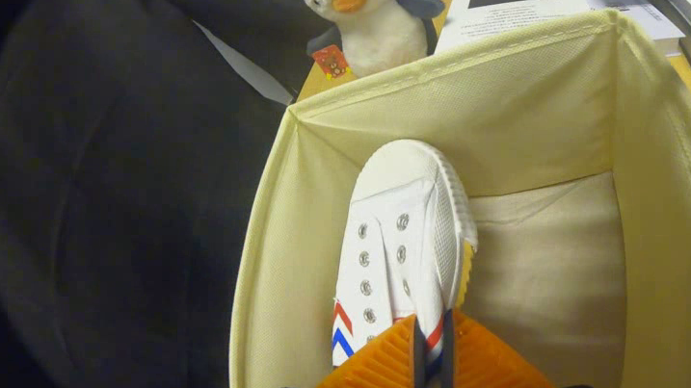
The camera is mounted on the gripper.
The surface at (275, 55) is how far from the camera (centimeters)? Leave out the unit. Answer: 93.8
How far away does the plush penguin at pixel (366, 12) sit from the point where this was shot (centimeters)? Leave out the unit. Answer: 30.4
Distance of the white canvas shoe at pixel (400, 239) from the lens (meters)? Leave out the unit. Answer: 0.148
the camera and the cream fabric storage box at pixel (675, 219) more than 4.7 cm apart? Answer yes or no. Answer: Yes.
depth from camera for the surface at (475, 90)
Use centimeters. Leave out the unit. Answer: 14.3
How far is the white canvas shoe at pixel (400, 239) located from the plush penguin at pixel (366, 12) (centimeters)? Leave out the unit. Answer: 30.1
